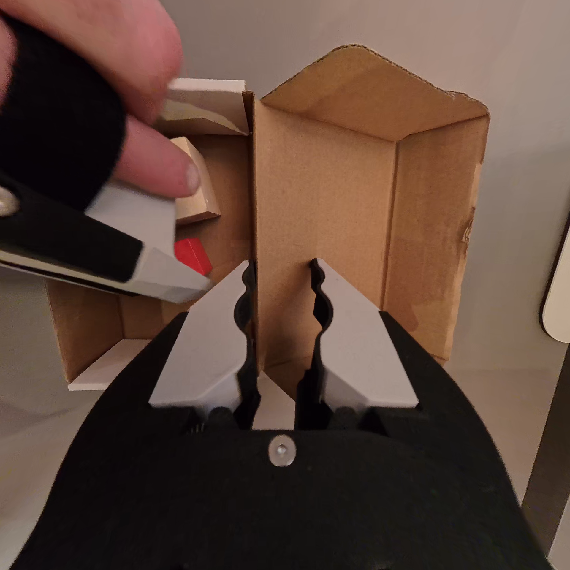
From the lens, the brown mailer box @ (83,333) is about 145 mm away.
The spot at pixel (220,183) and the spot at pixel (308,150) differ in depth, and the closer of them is the spot at pixel (308,150).
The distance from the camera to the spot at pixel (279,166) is 126 mm.
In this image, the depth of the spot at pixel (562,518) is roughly 248 mm.
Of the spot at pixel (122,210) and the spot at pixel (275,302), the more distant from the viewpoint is the spot at pixel (275,302).
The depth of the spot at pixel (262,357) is 145 mm.
